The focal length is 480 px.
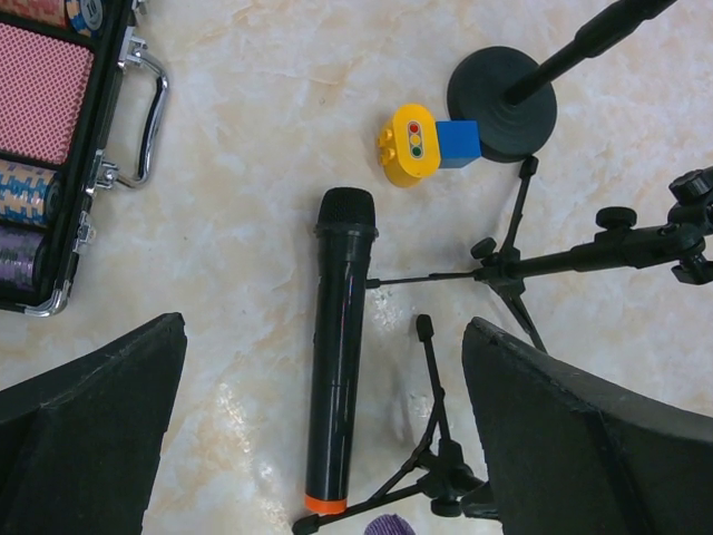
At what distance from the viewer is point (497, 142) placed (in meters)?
0.45

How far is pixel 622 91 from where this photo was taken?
0.52 meters

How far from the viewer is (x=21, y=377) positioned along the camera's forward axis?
0.32 metres

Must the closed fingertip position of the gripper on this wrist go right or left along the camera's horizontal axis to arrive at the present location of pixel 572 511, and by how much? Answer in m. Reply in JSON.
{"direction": "right", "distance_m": 0.049}

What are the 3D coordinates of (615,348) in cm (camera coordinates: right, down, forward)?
(24.7, 7.8, 48.0)

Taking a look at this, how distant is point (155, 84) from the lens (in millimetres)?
368

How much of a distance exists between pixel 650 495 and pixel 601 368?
0.45m

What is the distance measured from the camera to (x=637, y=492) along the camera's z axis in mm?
69

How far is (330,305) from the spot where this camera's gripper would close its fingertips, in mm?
212

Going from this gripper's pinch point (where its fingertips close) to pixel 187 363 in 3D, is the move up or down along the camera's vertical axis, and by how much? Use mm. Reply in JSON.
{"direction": "down", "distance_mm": 54}

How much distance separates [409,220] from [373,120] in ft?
0.30

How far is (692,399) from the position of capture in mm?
503

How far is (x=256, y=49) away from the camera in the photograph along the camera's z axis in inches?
15.72

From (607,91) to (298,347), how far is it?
41.2cm

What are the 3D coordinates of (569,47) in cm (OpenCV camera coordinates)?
(15.9, -16.5, 37.2)

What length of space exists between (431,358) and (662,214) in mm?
306

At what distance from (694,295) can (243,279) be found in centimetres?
45.9

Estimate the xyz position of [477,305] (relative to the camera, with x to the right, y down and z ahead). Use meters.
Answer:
(0.106, 0.034, 0.438)

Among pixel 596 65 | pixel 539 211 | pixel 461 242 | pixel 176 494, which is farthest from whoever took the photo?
pixel 596 65

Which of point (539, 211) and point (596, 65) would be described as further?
point (596, 65)

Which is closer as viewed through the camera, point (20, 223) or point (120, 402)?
point (120, 402)

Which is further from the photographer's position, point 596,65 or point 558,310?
point 596,65

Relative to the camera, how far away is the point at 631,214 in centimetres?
30.4

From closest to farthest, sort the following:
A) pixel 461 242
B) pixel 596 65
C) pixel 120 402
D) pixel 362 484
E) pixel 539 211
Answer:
pixel 120 402, pixel 362 484, pixel 461 242, pixel 539 211, pixel 596 65

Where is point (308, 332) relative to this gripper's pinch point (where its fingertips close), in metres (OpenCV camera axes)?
(-0.028, 0.033, 0.238)

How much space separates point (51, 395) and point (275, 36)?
39.3cm

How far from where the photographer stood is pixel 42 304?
0.30 metres
